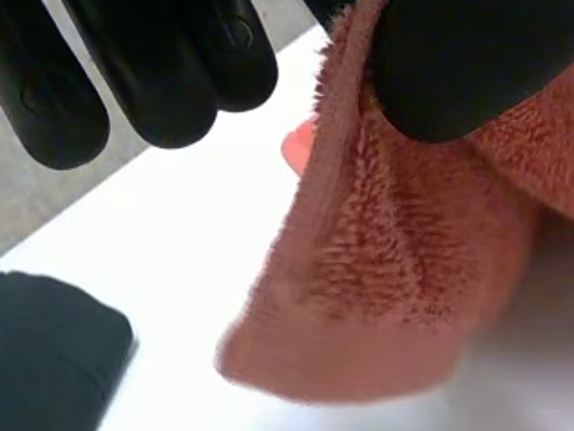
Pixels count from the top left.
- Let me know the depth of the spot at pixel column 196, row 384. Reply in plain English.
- The camera is separated from the spot at pixel column 196, row 384 by 307 mm.
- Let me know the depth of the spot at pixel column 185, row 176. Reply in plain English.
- The camera is separated from the spot at pixel column 185, row 176 by 542 mm.
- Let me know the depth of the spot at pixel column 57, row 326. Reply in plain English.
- The camera is separated from the spot at pixel column 57, row 326 by 336 mm.
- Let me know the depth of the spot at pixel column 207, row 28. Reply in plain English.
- The camera is separated from the spot at pixel column 207, row 28 by 133 mm.
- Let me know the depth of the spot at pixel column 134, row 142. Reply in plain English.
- The camera is separated from the spot at pixel column 134, row 142 by 669 mm.
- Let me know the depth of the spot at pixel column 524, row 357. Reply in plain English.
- The camera is separated from the spot at pixel column 524, row 357 by 226 mm.
